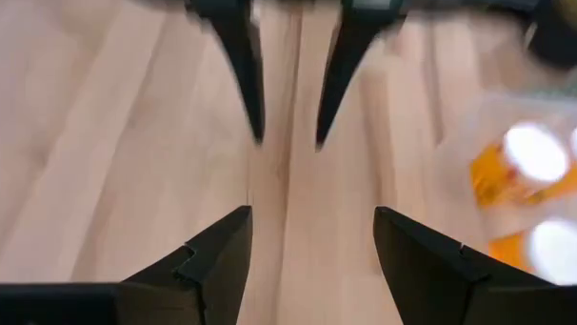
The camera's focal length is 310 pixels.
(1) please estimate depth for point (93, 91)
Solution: around 0.261 metres
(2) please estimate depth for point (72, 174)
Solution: around 0.228 metres
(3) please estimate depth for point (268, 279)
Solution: around 0.218 metres
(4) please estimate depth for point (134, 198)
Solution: around 0.228 metres
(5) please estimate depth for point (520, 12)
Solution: around 0.386 metres
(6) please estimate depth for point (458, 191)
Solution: around 0.274 metres
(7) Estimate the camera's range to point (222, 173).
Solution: around 0.247 metres
